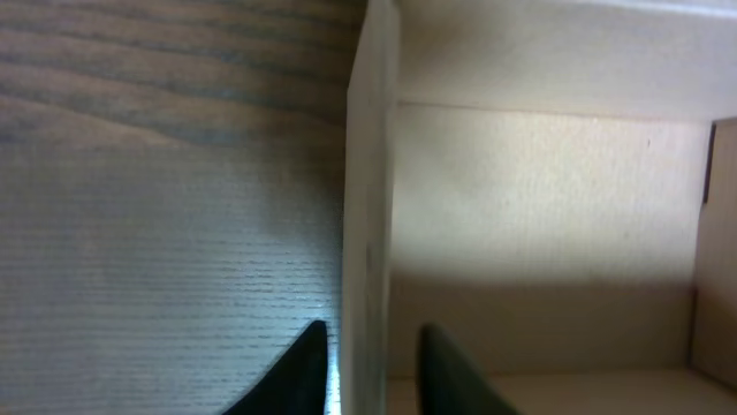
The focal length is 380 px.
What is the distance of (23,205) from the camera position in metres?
0.153

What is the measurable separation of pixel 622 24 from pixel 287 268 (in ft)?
0.480

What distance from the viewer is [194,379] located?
0.556 ft

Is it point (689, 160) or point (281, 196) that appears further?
point (689, 160)

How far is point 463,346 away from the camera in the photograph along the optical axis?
18.5 centimetres

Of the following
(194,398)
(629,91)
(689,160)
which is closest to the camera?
(629,91)

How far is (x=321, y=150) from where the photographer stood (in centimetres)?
16.7

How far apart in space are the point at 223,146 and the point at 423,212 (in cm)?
9.3

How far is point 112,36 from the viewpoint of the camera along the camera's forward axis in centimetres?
15.1

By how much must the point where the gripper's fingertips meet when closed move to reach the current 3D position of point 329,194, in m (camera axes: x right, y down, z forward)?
(-0.018, -0.040, 0.074)

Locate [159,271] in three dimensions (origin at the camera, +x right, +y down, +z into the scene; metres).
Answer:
(-0.093, 0.028, 0.163)

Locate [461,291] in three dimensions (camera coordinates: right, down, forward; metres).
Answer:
(0.044, 0.040, 0.182)

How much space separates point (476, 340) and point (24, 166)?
214 mm

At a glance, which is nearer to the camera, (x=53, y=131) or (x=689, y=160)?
(x=53, y=131)

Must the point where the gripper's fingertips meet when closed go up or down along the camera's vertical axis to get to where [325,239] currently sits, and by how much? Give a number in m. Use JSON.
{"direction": "up", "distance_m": 0.020}

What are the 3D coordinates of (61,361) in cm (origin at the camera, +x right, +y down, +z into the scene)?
(-13.5, 6.7, 16.1)

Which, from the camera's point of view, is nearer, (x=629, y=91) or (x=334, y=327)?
(x=629, y=91)

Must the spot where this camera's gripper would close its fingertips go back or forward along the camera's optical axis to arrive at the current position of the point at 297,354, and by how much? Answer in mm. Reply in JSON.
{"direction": "back", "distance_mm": 22}

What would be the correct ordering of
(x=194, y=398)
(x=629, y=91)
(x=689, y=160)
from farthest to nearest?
(x=689, y=160) > (x=194, y=398) > (x=629, y=91)

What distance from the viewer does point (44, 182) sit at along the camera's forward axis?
0.153 m

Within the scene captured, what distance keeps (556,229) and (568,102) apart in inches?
2.47

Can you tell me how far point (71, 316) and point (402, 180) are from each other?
0.512 feet

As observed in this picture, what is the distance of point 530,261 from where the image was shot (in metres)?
0.185

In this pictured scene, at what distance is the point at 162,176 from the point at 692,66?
0.645 ft

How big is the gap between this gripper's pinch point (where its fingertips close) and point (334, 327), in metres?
0.084

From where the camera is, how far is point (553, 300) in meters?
0.189

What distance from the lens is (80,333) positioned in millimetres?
161
